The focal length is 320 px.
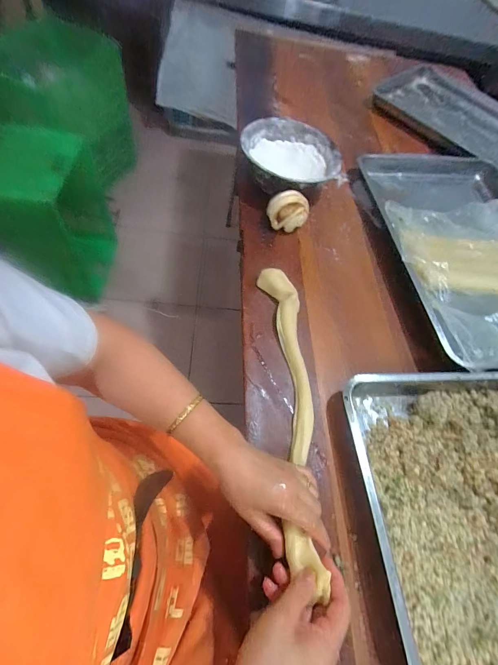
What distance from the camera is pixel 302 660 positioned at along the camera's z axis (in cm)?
26.2

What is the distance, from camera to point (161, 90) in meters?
1.919

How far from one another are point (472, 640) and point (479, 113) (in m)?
1.509

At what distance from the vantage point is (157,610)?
1.161 ft

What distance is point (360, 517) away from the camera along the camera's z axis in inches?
16.43

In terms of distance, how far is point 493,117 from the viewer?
3.773ft

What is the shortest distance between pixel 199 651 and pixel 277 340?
42.8 cm

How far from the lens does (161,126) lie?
202.6cm

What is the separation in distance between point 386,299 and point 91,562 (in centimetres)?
62.9

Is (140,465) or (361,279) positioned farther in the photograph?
(361,279)

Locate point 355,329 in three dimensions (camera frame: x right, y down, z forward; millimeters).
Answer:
(200, -5, 591)

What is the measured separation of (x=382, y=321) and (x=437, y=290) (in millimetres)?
129

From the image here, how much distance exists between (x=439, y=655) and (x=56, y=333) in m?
0.521

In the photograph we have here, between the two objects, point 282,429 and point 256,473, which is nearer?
point 256,473

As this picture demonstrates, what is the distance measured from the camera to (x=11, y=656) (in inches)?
5.54

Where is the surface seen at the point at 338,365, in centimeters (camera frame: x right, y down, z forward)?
(15.2, 5.7, 54.0)

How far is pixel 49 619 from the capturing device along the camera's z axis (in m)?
0.164

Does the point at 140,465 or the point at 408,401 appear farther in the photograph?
the point at 408,401

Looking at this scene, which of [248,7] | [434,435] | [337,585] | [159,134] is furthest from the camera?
[159,134]

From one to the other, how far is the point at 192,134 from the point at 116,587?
229.3cm

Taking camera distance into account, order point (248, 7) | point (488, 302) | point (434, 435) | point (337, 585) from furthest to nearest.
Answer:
point (248, 7) → point (488, 302) → point (434, 435) → point (337, 585)

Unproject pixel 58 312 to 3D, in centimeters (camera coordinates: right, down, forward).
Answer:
(-16.9, -1.8, 28.0)

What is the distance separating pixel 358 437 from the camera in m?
0.442
